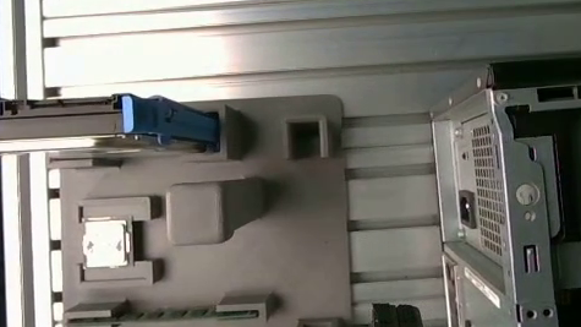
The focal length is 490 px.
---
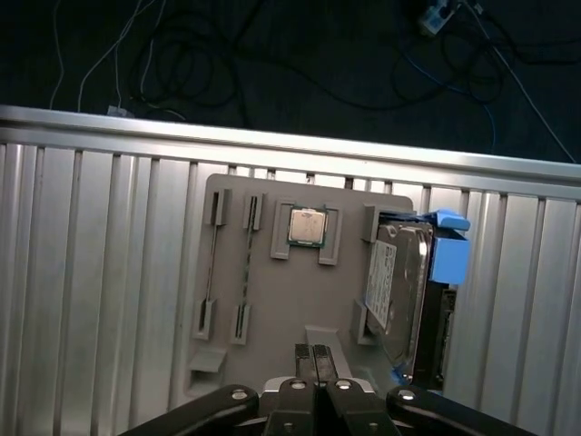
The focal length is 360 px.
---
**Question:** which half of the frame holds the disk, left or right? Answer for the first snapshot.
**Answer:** left

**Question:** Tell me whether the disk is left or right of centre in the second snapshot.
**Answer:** right

